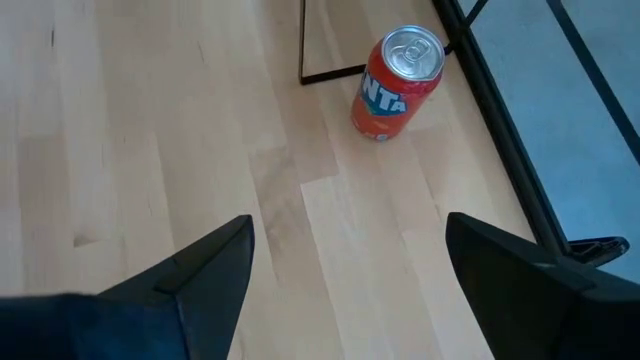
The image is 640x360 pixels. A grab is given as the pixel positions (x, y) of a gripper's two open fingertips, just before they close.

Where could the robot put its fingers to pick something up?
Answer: [[358, 54], [441, 98]]

